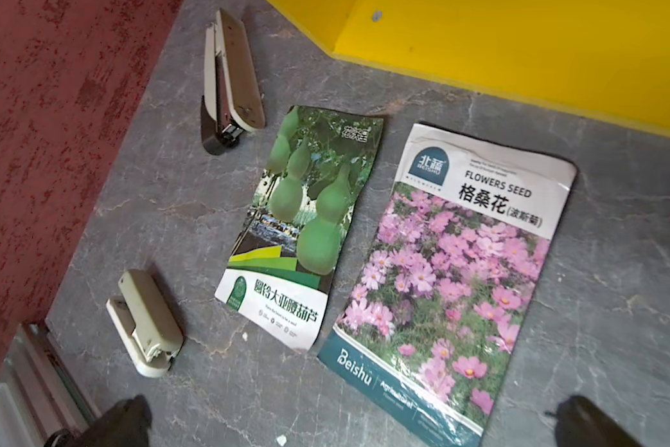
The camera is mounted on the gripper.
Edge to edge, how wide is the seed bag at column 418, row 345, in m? 0.102 m
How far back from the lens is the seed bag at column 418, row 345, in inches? 10.5 in
